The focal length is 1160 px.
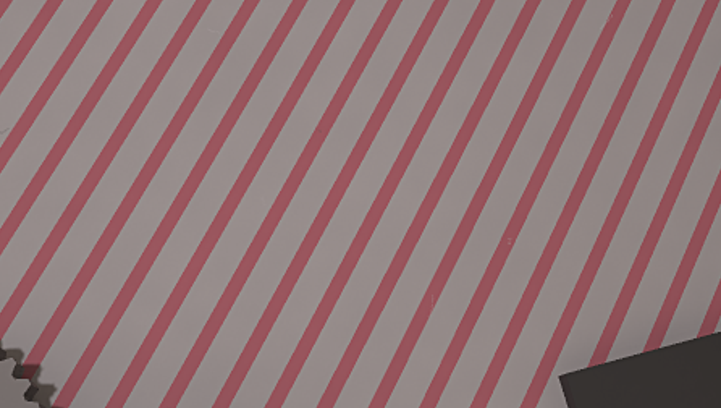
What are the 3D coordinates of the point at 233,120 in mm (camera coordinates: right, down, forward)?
(-33, -21, 297)

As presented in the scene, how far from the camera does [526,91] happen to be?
1.017 feet

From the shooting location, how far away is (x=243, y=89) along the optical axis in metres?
0.30

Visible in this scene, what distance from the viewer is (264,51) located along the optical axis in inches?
11.92

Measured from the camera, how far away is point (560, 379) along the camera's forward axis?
292 mm

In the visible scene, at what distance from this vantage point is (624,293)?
300 mm

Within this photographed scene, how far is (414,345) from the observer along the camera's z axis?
290mm

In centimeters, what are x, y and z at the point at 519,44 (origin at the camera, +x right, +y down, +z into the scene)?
(4.3, -4.3, 31.3)

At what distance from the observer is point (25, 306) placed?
0.28m

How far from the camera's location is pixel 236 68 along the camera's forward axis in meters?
0.30

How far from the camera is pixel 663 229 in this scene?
0.31 meters
